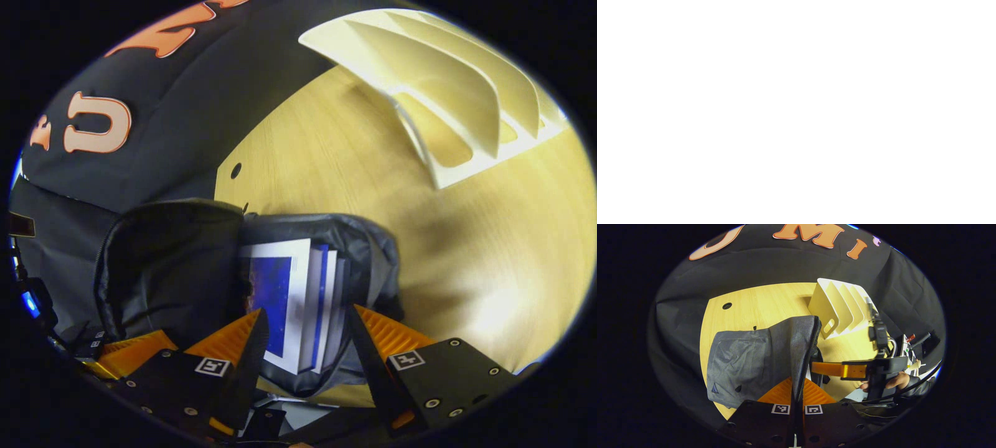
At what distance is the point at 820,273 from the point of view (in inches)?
23.50

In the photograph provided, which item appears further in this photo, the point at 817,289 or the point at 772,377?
the point at 817,289

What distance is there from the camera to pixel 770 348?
0.318 m

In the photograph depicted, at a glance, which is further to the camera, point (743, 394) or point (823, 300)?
point (823, 300)

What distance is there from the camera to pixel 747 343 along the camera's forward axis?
31.2 cm

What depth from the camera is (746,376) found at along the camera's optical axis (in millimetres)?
260

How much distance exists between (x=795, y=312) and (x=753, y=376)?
14.70 inches

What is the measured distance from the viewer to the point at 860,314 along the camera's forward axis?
0.392 m

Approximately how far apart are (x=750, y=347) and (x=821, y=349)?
0.275 meters

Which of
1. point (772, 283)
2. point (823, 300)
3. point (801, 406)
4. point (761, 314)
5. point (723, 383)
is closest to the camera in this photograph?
point (801, 406)

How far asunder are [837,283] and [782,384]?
552mm

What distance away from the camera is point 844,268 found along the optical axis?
51.3cm

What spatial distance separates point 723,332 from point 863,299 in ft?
2.312

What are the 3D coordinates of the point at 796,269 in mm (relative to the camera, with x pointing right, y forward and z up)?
(2, 505, 507)

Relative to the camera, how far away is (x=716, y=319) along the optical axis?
36.7 cm

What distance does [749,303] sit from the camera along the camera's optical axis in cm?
45.3

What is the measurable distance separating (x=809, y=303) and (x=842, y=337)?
0.922 ft

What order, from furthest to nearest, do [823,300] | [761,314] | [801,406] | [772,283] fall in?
[772,283]
[761,314]
[823,300]
[801,406]

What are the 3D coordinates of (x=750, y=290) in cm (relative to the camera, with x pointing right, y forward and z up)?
(-28.0, 50.9, 33.9)

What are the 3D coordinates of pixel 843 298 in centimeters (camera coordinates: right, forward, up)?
(20.2, 36.0, 18.9)

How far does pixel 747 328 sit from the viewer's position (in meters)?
0.378

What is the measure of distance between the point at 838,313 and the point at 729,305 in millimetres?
556
